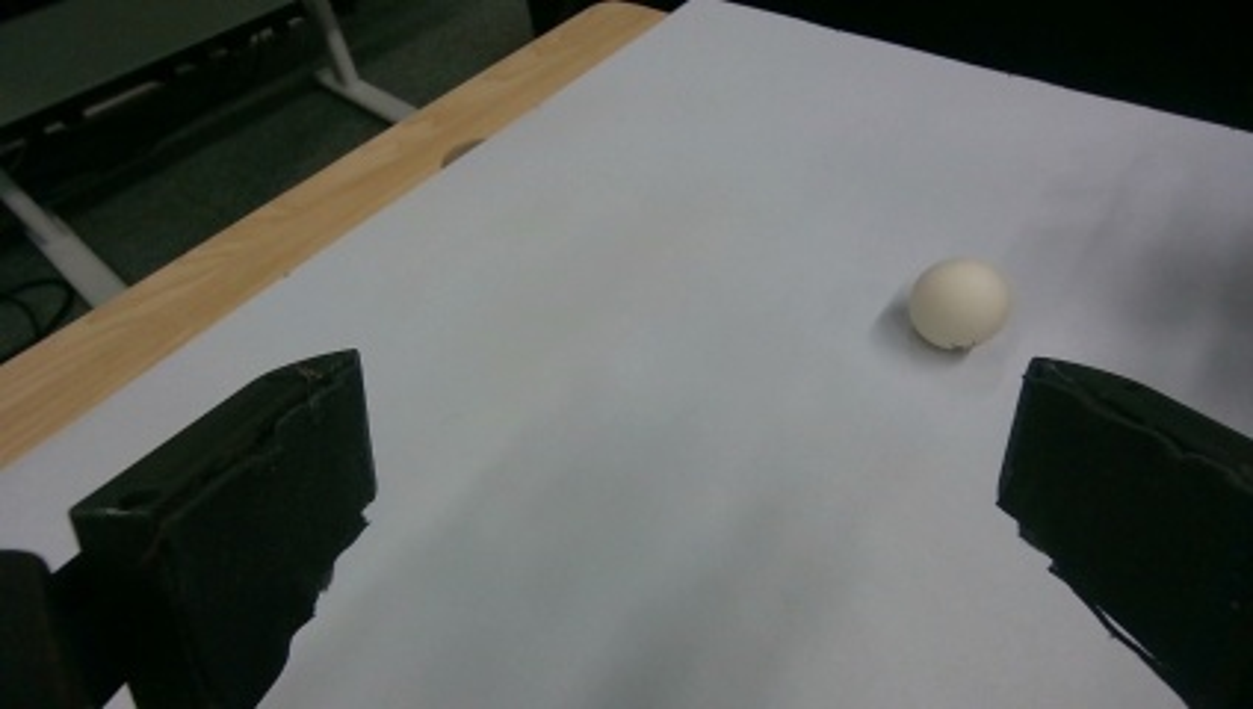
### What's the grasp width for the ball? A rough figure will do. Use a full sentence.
A grasp on the ball requires a jaw opening of about 40 mm.

